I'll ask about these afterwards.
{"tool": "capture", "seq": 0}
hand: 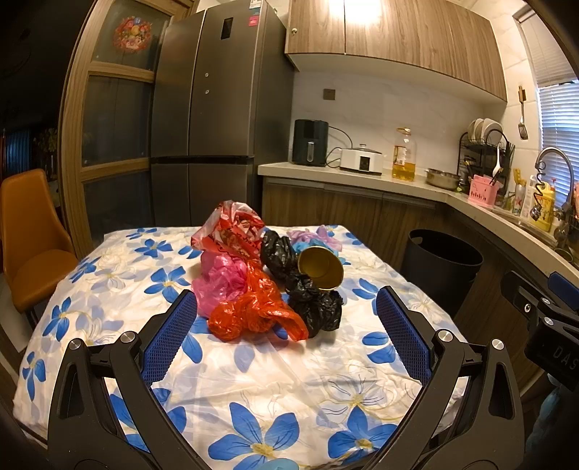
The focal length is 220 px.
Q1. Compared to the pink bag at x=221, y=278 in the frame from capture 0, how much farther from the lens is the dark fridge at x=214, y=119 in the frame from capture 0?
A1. 64.5 cm

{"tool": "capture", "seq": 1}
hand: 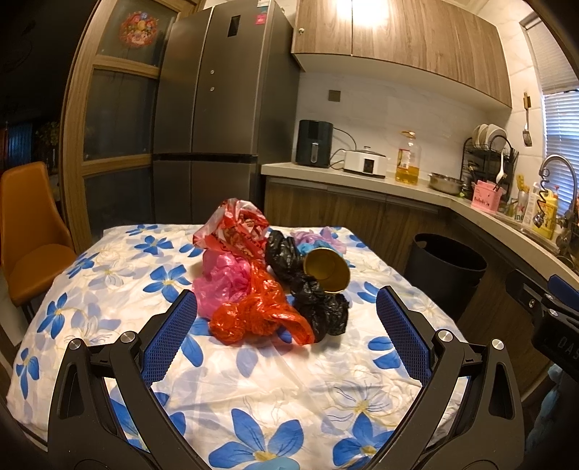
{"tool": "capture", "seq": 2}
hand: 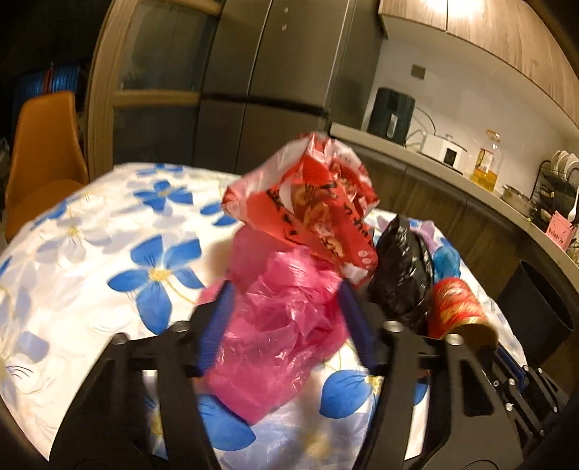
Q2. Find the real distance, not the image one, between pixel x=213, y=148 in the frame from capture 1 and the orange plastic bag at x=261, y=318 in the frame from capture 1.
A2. 96.6 cm

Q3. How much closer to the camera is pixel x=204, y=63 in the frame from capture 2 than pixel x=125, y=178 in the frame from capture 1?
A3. 14.4 cm

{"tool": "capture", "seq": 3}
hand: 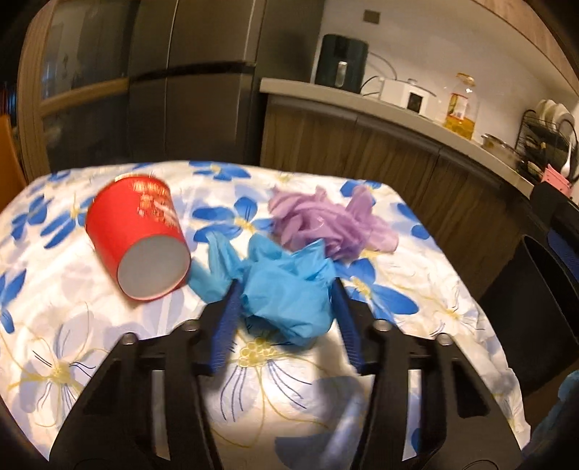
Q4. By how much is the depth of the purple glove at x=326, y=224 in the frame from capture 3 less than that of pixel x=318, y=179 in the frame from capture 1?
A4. 85.5 cm

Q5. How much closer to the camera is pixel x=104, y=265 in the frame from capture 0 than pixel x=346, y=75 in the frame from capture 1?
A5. 92.7 cm

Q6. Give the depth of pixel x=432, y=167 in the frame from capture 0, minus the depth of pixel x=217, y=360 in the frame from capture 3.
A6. 125.3 cm

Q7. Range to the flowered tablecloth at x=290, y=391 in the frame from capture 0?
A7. 20.4 cm

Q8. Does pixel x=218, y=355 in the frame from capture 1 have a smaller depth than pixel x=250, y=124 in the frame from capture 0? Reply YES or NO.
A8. YES

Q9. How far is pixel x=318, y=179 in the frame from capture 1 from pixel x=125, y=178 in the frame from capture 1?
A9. 112.5 cm

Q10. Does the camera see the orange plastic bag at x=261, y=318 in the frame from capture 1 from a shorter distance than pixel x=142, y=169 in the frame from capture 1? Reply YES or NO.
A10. YES

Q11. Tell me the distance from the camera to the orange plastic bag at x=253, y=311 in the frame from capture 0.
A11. 25.7 cm

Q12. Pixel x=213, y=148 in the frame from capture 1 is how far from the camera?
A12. 99.6 cm

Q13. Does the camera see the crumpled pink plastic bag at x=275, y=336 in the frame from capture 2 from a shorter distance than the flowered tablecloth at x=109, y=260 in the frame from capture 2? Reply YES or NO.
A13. YES

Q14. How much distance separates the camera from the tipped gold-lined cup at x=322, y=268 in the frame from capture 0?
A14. 34.9 cm

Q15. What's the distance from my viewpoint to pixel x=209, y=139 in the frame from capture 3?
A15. 69.6 cm

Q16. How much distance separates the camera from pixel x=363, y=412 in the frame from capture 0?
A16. 18.4 cm

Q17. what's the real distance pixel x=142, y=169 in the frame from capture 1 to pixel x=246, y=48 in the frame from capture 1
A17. 95.0 cm

